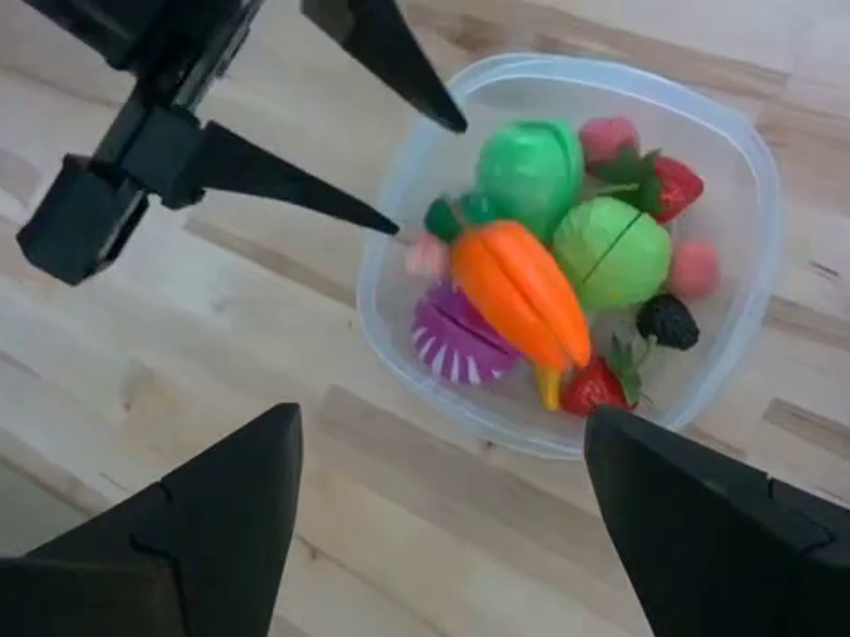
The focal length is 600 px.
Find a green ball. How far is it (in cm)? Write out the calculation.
Position in the image: (530, 167)
Opposite edges: (489, 137), (575, 199)
Span in pixels = √((575 − 489)² + (199 − 137)²) = 106 px
Actual span ≈ 4.9 cm
Distance = focal length × actual span ÷ span in pixels = 600 × 4.9 ÷ 106 = 27.7 cm
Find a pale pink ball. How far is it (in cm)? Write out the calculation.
Position in the image: (693, 277)
Opposite edges: (694, 242), (694, 299)
Span in pixels = 299 − 242 = 57 px
Actual span ≈ 2.8 cm
Distance = focal length × actual span ÷ span in pixels = 600 × 2.8 ÷ 57 = 29.5 cm
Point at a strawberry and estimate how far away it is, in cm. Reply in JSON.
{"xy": [609, 383], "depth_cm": 28.0}
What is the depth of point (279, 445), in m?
0.09
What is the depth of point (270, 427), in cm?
9.3
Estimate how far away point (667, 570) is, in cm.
8.3
